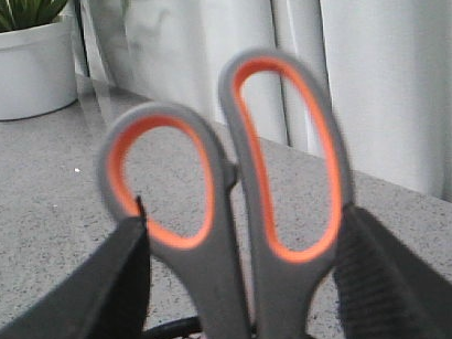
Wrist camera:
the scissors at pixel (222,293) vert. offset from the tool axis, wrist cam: Down: 7 millimeters.
